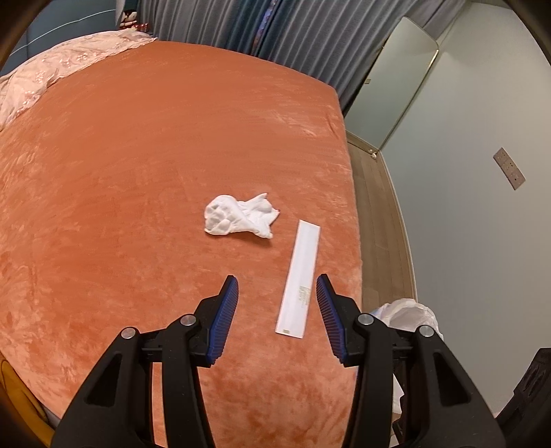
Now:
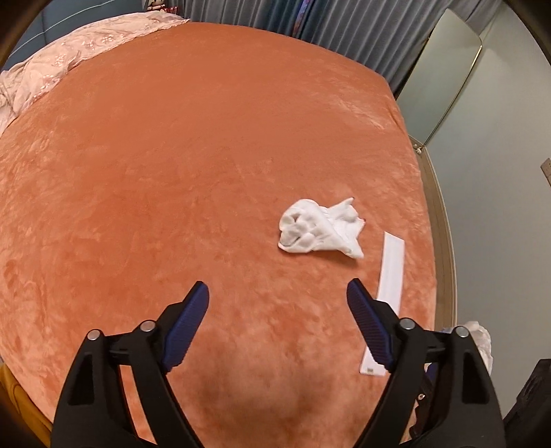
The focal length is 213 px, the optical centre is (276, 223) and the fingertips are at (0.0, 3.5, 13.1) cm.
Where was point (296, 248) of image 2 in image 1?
[217, 231]
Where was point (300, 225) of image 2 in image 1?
[218, 213]
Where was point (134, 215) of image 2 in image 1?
[103, 212]
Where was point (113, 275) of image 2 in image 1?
[87, 254]
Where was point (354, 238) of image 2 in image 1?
[267, 224]
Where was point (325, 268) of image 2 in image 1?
[242, 247]
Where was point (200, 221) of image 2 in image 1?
[150, 215]
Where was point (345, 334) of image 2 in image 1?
[260, 299]
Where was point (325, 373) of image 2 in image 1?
[243, 329]
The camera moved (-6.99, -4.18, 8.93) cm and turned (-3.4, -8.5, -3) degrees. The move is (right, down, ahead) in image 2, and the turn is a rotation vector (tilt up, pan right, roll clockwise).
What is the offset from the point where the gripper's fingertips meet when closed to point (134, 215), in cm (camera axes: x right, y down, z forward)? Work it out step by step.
Same point in image 1: (103, 212)
Lens distortion: too large to triangulate
Estimated depth ~ 23.4 cm
Right of the camera ~ -18.7 cm
Down from the camera ~ -1.1 cm
Offset = (right, down, depth) - fingertips = (-18.7, -1.1, 23.4) - (0.0, 3.5, 13.1) = (-18.7, -4.6, 10.3) cm
Would the fingertips close on that exact spot? no
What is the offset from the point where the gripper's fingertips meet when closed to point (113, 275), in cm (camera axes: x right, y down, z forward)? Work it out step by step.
Same point in image 1: (87, 254)
Lens distortion: too large to triangulate
Estimated depth ~ 19.2 cm
Right of the camera ~ -19.3 cm
Down from the camera ~ 6.1 cm
Offset = (right, down, depth) - fingertips = (-19.3, 6.1, 19.2) - (0.0, 3.5, 13.1) = (-19.3, 2.6, 6.1) cm
Would the fingertips close on that exact spot? no
